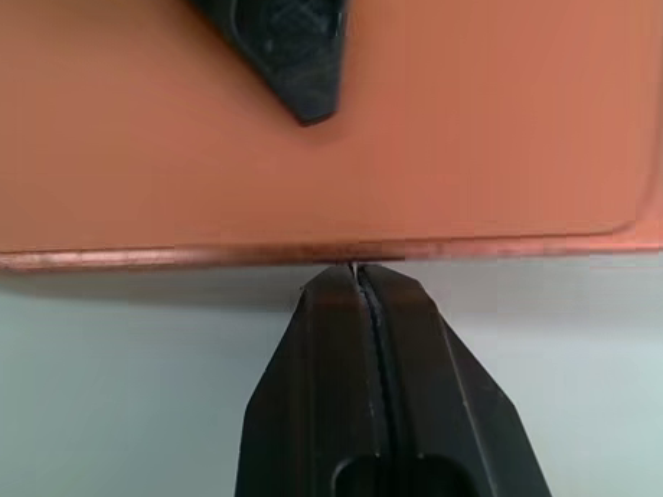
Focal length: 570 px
Input: What is the Euclidean distance between point (x=643, y=54) and point (x=384, y=356)? Measure in meters. Leave out the unit.
Output: 0.069
Input: How far is point (x=453, y=399) located from point (x=94, y=206)? Measure in meters. Leave out the unit.
Output: 0.059
Input: How far is point (x=453, y=399) from where the picture was taken? Measure in meters. Leave out the unit.
Output: 0.063
Input: What is the distance between the camera and point (x=94, y=206)? Measure in meters. Leave out the unit.
Output: 0.085
